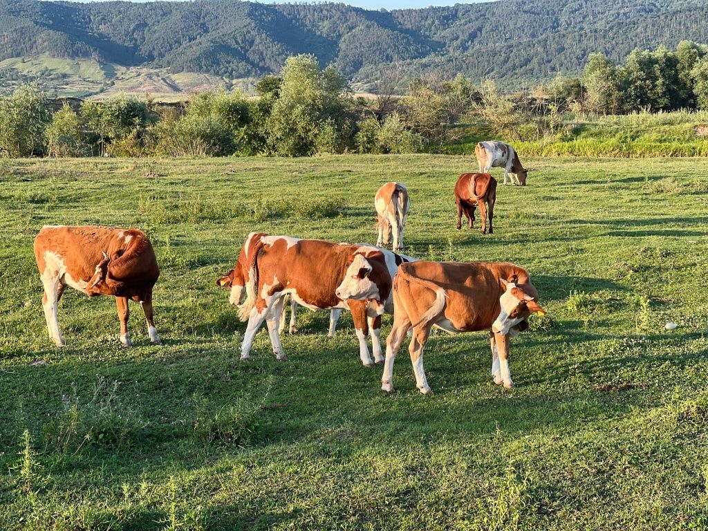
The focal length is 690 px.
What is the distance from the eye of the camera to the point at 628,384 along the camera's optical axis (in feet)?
29.8

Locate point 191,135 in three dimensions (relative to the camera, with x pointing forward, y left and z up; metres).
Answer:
(45.47, 10.77, 8.58)

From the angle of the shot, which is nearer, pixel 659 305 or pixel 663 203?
pixel 659 305

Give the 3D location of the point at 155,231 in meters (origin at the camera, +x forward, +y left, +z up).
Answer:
(19.83, 5.72, 0.97)

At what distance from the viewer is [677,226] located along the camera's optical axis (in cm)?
2002

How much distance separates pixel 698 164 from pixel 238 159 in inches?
940

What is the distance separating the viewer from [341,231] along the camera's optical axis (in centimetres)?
1942

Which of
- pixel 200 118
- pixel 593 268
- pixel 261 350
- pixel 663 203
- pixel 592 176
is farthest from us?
pixel 200 118

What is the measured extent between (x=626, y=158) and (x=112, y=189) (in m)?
28.8

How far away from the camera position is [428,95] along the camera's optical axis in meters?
62.9

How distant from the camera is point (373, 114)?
2276 inches

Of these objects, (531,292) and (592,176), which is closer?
(531,292)

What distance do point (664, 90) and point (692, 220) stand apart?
57588 millimetres

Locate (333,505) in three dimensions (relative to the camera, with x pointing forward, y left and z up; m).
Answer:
(6.31, 0.19, -2.20)

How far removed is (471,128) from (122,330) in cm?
5394

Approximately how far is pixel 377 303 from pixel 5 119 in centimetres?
4044

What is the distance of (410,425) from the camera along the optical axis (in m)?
8.13

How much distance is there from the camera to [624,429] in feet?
25.6

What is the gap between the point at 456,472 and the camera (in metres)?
6.81

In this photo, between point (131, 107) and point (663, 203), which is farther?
point (131, 107)

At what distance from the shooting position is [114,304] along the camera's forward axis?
1382 centimetres

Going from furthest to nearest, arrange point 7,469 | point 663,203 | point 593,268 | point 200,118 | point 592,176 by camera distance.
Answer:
1. point 200,118
2. point 592,176
3. point 663,203
4. point 593,268
5. point 7,469

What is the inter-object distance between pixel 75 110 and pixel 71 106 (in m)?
0.98
